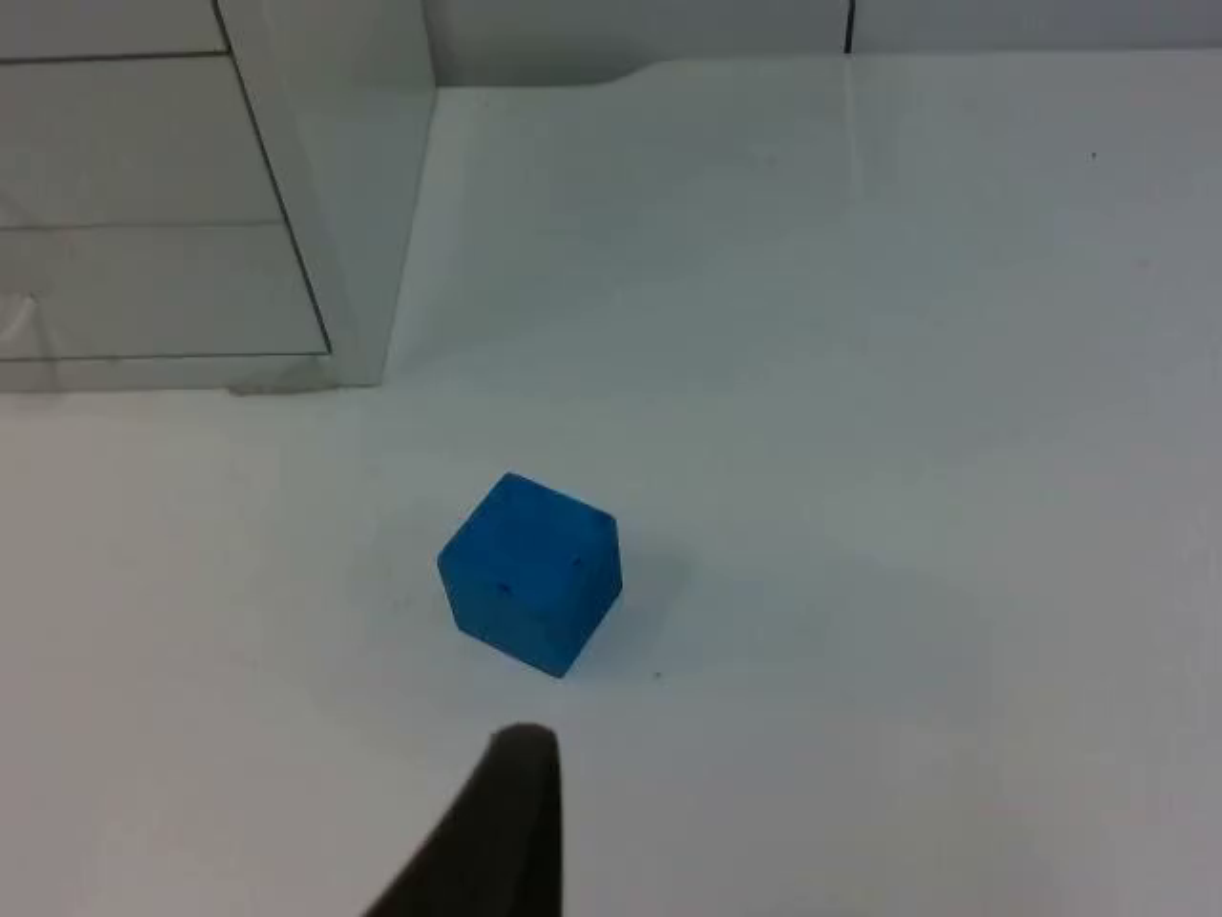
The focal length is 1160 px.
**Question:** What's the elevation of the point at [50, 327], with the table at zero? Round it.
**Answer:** Its height is 5 cm.

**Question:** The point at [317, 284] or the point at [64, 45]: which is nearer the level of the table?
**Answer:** The point at [317, 284] is lower.

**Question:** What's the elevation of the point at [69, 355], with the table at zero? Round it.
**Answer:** Its height is 3 cm.

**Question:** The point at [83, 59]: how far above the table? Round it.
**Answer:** Its height is 17 cm.

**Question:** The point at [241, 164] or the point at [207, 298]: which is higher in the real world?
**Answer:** The point at [241, 164] is higher.

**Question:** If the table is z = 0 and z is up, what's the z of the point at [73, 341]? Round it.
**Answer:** Its height is 4 cm.

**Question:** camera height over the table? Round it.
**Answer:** It's 38 cm up.

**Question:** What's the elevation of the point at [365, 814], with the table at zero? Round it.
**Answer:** It's 0 cm up.

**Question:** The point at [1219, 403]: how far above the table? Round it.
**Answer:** It's 0 cm up.

